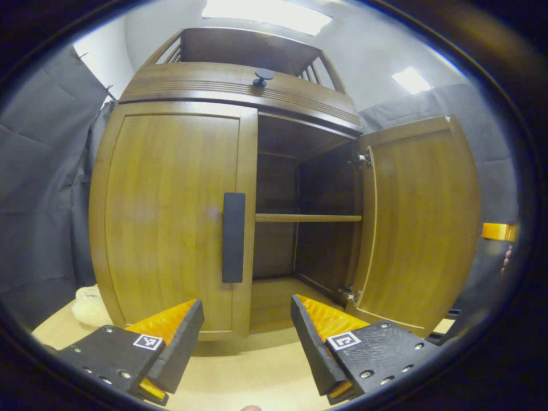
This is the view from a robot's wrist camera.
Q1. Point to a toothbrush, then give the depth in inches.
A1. not visible

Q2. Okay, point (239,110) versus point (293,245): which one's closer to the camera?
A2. point (239,110)

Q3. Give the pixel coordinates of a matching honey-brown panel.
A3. (168,217)

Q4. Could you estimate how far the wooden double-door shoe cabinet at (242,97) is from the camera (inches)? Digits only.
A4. 2.9

